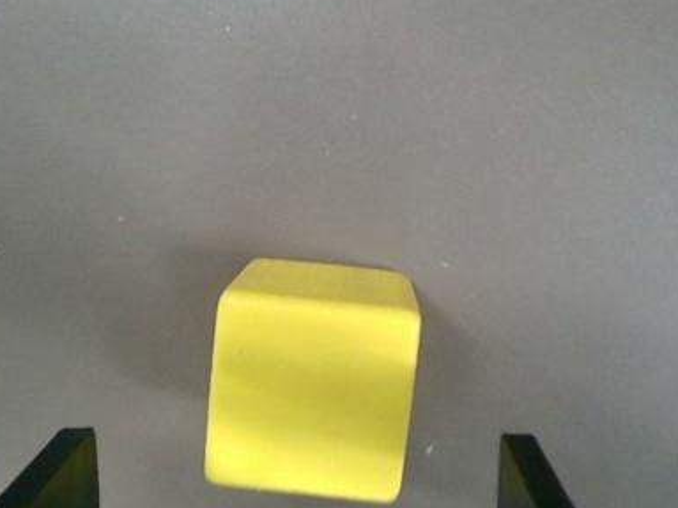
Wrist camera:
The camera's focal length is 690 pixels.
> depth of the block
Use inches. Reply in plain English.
The distance from the camera to the block is 6.3 inches.
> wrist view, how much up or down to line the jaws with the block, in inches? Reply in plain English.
To bring the jaws onto the block vertically in the wrist view, the gripper should travel 0.7 inches up.
